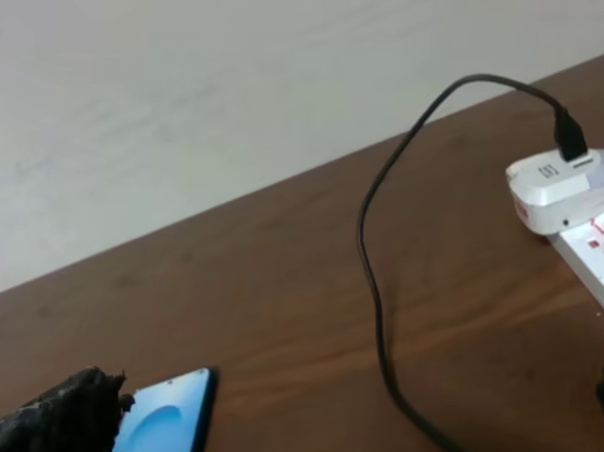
the surface at (173, 141) depth = 0.605 m
line length the surface at (173, 141) to the surface at (127, 244) = 0.164 m
shallower of the surface at (127, 244) and the surface at (600, 85) = the surface at (600, 85)
viewer distance to the surface at (335, 312) = 0.382 m
larger camera distance the surface at (494, 304) or the surface at (259, 67) = the surface at (259, 67)
depth of the surface at (185, 124) = 0.595 m
d(the surface at (185, 124), the surface at (494, 304)) = 0.420 m
the surface at (259, 67) / the surface at (335, 312) distance = 0.312 m
